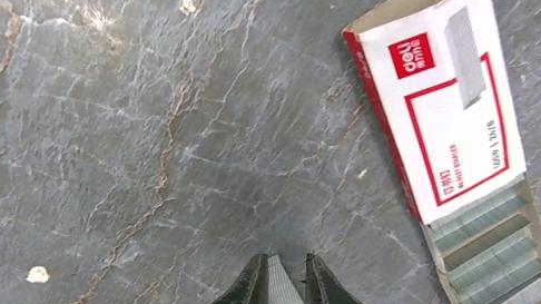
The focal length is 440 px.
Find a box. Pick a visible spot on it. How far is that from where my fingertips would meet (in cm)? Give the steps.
Where the fingertips would meet: at (285, 265), depth ≈ 14.9 cm
Box: at (425, 49), depth ≈ 11.0 cm
Forward = object depth - fingertip depth = 11.0 - 14.9 = -3.9 cm
Right of the fingertips ≈ 3.6 cm
Down from the fingertips ≈ -6.0 cm
Straight-line distance = √(forward² + right² + down²) = √((-3.9)² + 3.6² + (-6.0)²) = 8.0 cm
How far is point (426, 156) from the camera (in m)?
0.131
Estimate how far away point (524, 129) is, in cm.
15.0
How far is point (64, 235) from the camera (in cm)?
13.8
